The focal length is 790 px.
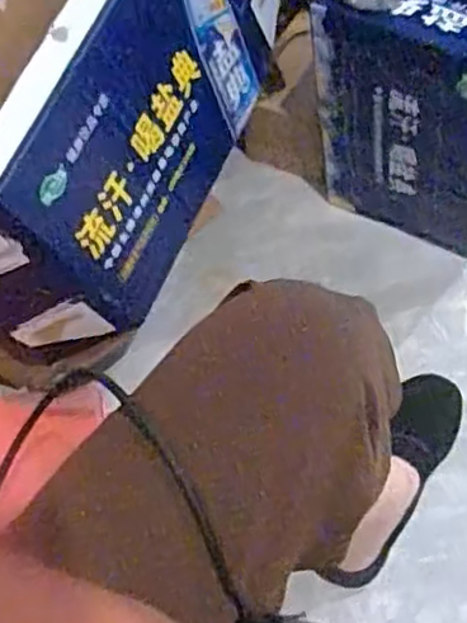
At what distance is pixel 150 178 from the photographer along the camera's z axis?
728 millimetres

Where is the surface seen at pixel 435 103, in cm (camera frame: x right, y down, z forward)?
(19.9, -20.5, 75.4)

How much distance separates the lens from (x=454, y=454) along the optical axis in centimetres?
83.2

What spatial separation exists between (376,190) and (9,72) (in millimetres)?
453

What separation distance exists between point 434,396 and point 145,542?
54.4cm

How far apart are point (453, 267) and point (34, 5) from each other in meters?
0.579

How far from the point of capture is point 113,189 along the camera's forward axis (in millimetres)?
687

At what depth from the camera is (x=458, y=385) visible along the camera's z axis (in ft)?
2.885

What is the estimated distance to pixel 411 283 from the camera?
974 mm

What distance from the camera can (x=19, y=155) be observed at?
603 millimetres

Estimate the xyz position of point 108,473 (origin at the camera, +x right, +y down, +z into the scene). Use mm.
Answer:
(-60, 78, 396)

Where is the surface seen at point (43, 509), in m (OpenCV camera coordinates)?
(-0.092, 0.096, 0.402)

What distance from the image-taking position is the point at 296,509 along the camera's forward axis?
1.318 feet

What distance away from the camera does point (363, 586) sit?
0.784 metres

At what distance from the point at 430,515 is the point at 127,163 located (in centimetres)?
46.0

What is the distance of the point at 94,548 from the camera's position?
15.59 inches

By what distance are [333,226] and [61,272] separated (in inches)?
17.06

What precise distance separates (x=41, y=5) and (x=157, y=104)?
0.130 meters
